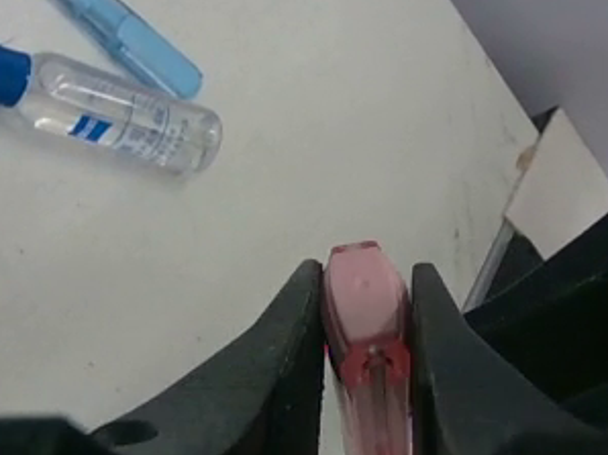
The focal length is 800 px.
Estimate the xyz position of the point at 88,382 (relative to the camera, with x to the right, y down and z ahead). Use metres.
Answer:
(-0.082, 0.060, 0.324)

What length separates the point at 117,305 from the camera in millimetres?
345

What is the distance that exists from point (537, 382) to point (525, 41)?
57.9 cm

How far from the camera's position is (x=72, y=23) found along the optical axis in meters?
0.38

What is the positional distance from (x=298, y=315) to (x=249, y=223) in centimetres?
29.4

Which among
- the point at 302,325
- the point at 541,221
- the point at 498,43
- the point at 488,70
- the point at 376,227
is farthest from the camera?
the point at 498,43

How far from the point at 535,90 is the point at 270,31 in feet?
1.11

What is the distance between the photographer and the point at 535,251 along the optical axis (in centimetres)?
59.9

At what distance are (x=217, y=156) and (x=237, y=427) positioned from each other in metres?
0.34

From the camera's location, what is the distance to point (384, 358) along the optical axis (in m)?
0.13

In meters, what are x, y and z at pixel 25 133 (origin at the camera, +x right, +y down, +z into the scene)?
(-0.114, -0.039, 0.343)

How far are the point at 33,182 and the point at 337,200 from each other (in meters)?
0.18

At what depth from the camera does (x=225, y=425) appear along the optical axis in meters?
0.08

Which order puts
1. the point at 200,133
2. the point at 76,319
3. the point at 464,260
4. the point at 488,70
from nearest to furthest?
the point at 76,319 → the point at 200,133 → the point at 464,260 → the point at 488,70

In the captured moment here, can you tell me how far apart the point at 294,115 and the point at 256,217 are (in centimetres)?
8.1

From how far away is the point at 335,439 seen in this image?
39.7 centimetres

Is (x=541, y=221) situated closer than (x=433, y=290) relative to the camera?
No

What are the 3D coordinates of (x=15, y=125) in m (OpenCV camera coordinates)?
(-0.118, -0.042, 0.342)

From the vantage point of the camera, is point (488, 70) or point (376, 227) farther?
point (488, 70)

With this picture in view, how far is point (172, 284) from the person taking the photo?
0.37 metres

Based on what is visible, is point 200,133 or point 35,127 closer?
point 35,127

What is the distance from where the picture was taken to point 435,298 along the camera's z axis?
0.402ft

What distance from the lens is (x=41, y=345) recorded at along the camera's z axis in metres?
0.32
